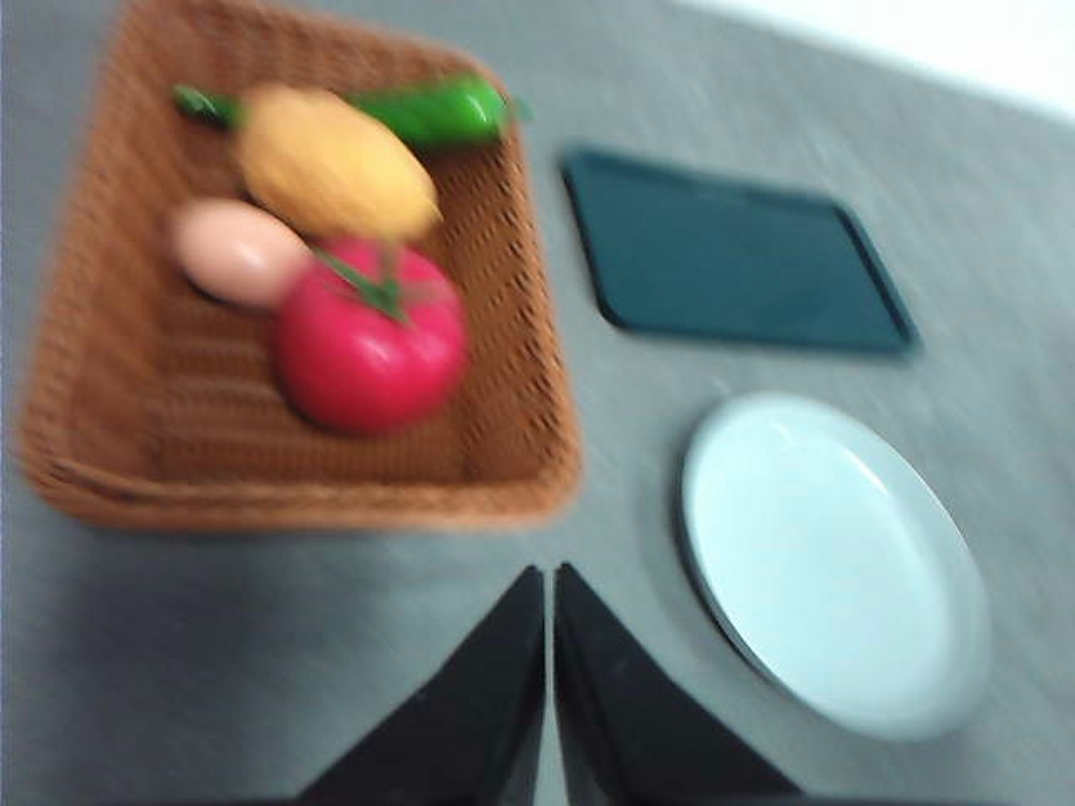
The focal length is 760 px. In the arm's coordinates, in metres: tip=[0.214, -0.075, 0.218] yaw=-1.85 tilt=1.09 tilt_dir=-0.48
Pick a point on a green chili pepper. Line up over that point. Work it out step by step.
Green chili pepper: pixel (427, 113)
Spot straight below the gripper: below the picture
Error right in the picture ≈ -0.026 m
Error up in the picture ≈ 0.316 m
Picture right, in the arm's axes = (cos(yaw), sin(yaw)) = (cos(-1.85), sin(-1.85)) = (-0.276, -0.961)
Picture up, in the arm's axes = (-sin(yaw), cos(yaw)) = (0.961, -0.276)
Move = error right × picture right + error up × picture up = -0.026 × (-0.276, -0.961) + 0.316 × (0.961, -0.276) = (0.311, -0.062) m
New position = tip + move = (0.214, -0.075) + (0.311, -0.062) = (0.525, -0.137) m
Length of the move = √(0.311² + (-0.062)²) = 0.317 m
Lined up already (within 0.02 m)? 0.317 ≥ 0.02, so no
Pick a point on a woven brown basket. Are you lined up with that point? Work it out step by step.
Woven brown basket: pixel (521, 403)
Spot straight below the gripper: below the picture
Error right in the picture ≈ 0.038 m
Error up in the picture ≈ 0.160 m
Picture right, in the arm's axes = (cos(yaw), sin(yaw)) = (cos(-1.85), sin(-1.85)) = (-0.276, -0.961)
Picture up, in the arm's axes = (-sin(yaw), cos(yaw)) = (0.961, -0.276)
Move = error right × picture right + error up × picture up = 0.038 × (-0.276, -0.961) + 0.160 × (0.961, -0.276) = (0.143, -0.081) m
New position = tip + move = (0.214, -0.075) + (0.143, -0.081) = (0.357, -0.156) m
Length of the move = √(0.143² + (-0.081)²) = 0.164 m
Lined up (within 0.02 m)? 0.164 ≥ 0.02, so no
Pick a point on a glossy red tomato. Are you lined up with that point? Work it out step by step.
Glossy red tomato: pixel (370, 345)
Spot straight below the gripper: below the picture
Error right in the picture ≈ -0.032 m
Error up in the picture ≈ 0.145 m
Picture right, in the arm's axes = (cos(yaw), sin(yaw)) = (cos(-1.85), sin(-1.85)) = (-0.276, -0.961)
Picture up, in the arm's axes = (-sin(yaw), cos(yaw)) = (0.961, -0.276)
Move = error right × picture right + error up × picture up = -0.032 × (-0.276, -0.961) + 0.145 × (0.961, -0.276) = (0.148, -0.009) m
New position = tip + move = (0.214, -0.075) + (0.148, -0.009) = (0.362, -0.084) m
Length of the move = √(0.148² + (-0.009)²) = 0.148 m
Lined up (within 0.02 m)? 0.148 ≥ 0.02, so no
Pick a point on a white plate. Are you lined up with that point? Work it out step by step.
White plate: pixel (832, 563)
Spot straight below the gripper: below the picture
Error right in the picture ≈ 0.237 m
Error up in the picture ≈ 0.145 m
Picture right, in the arm's axes = (cos(yaw), sin(yaw)) = (cos(-1.85), sin(-1.85)) = (-0.276, -0.961)
Picture up, in the arm's axes = (-sin(yaw), cos(yaw)) = (0.961, -0.276)
Move = error right × picture right + error up × picture up = 0.237 × (-0.276, -0.961) + 0.145 × (0.961, -0.276) = (0.074, -0.268) m
New position = tip + move = (0.214, -0.075) + (0.074, -0.268) = (0.288, -0.343) m
Length of the move = √(0.074² + (-0.268)²) = 0.278 m
Lined up (within 0.02 m)? 0.278 ≥ 0.02, so no
